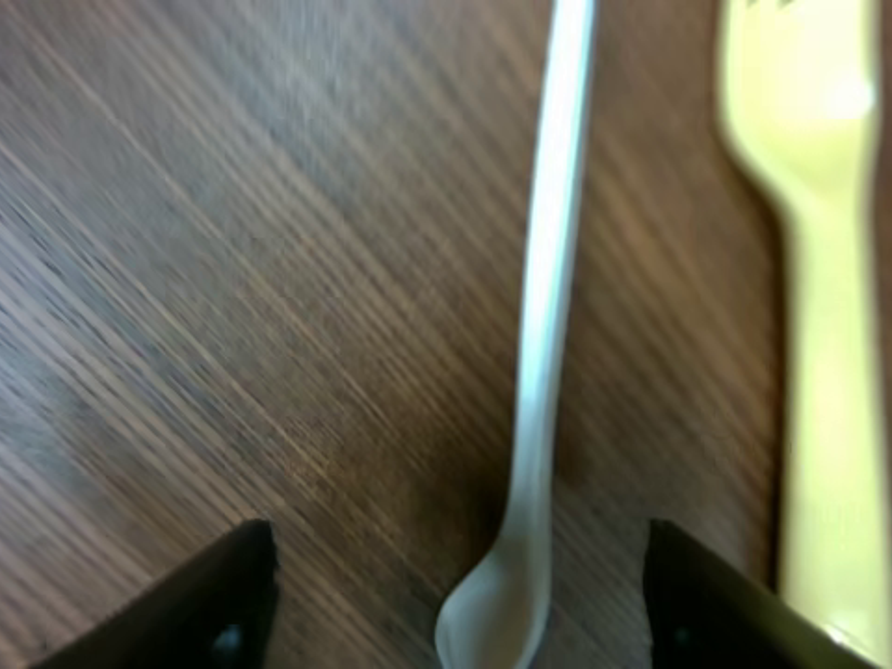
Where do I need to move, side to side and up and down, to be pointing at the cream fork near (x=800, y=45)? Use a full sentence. Aligning the claw with the cream fork near (x=800, y=45) in the gripper's own frame takes 0.058 meters to the right and 0.072 meters up.
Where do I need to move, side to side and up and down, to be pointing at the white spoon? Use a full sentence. Aligning the claw with the white spoon in the gripper's own frame takes 0.007 meters to the right and 0.025 meters down.
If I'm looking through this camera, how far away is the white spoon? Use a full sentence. The z-distance from the camera to the white spoon is 0.114 meters.
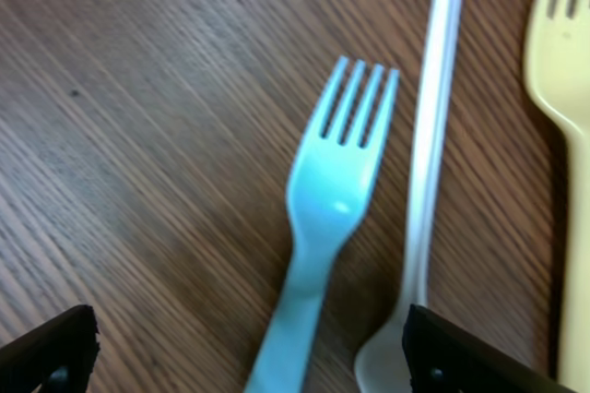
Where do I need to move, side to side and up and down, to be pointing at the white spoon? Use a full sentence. Aligning the claw with the white spoon in the gripper's own frame takes 0.060 meters to the right and 0.074 meters up.
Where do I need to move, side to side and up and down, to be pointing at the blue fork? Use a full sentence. Aligning the claw with the blue fork in the gripper's own frame takes 0.028 meters to the right and 0.032 meters up.
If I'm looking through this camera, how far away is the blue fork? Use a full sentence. The z-distance from the camera to the blue fork is 0.113 meters.
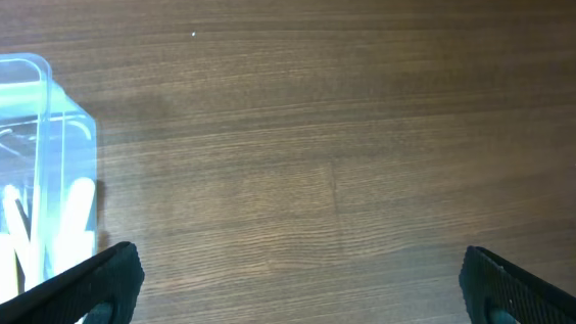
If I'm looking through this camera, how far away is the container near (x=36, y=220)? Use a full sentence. The z-distance from the camera to the container is 0.229 meters.
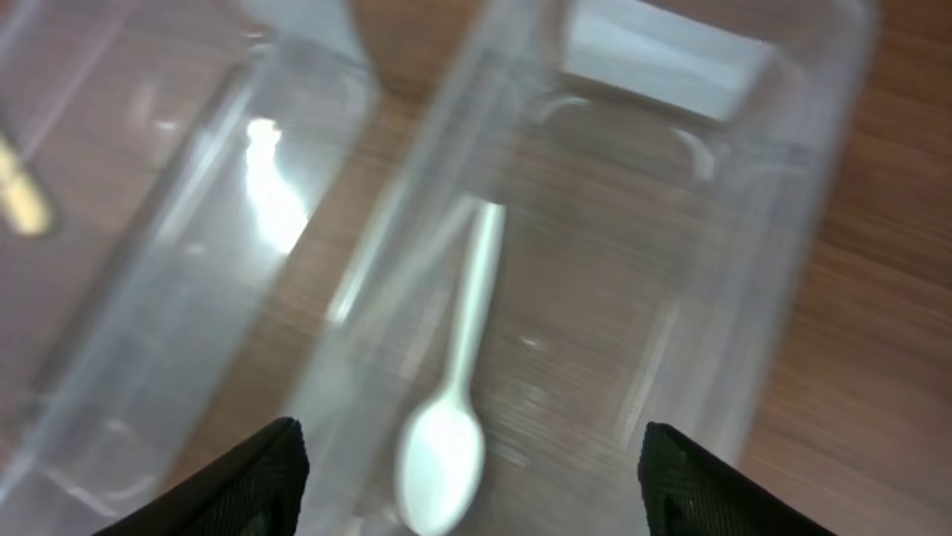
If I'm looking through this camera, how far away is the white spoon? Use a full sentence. The z-distance from the camera to the white spoon is 0.240 meters.
